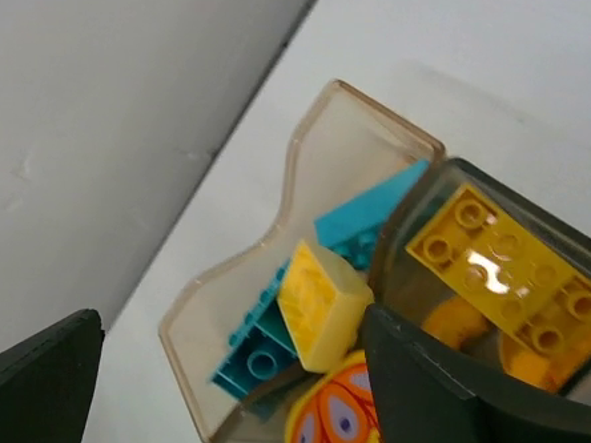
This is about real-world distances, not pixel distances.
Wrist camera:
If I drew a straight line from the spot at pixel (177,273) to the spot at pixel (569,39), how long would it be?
28.9 cm.
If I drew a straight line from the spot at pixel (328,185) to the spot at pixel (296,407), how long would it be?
11.4 cm.
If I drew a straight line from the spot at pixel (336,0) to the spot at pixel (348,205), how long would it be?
19.2 cm.
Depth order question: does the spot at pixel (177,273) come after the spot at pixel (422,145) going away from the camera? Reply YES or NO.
YES.
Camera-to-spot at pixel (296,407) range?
21.5 cm.
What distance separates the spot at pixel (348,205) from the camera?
25.6 cm.
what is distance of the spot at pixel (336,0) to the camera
38.0 cm.
